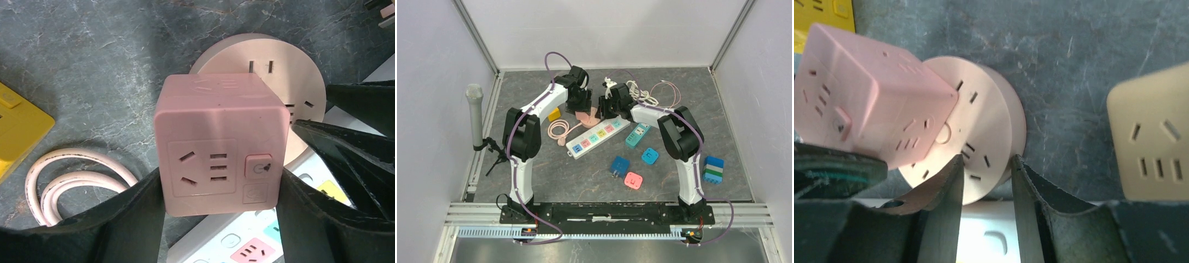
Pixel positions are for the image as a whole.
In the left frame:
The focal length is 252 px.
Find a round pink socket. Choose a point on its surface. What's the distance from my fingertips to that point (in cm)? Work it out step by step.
Where the fingertips would meet: pixel (220, 171), depth ≈ 14.9 cm
Round pink socket: pixel (299, 76), depth ≈ 16.4 cm
Ahead = object depth − fingertip depth = 16.4 − 14.9 = 1.5 cm
Right of the fingertips ≈ 5.1 cm
Down from the fingertips ≈ -6.0 cm
Total distance = √(ahead² + right² + down²) = √(1.5² + 5.1² + (-6.0)²) = 8.0 cm
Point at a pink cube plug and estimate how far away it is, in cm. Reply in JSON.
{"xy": [220, 150], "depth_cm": 11.2}
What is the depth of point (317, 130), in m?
0.15
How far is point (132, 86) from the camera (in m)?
0.18
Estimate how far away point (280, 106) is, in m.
0.11
